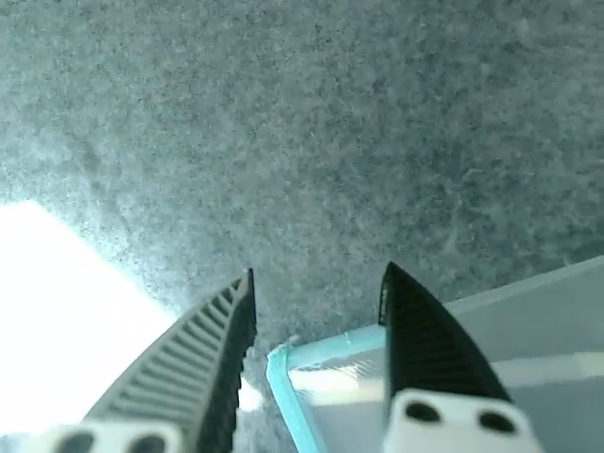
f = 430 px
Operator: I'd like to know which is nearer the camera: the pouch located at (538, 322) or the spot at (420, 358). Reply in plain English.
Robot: The spot at (420, 358), it seems.
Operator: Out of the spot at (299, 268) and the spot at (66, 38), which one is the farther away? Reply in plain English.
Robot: The spot at (66, 38), it's more distant.
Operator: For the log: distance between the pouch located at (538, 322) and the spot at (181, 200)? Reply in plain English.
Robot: Around 18.8 centimeters.
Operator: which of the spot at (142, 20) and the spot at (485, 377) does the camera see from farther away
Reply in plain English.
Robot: The spot at (142, 20) is farther.
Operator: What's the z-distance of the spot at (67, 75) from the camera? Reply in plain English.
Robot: 25.0 centimeters, roughly.
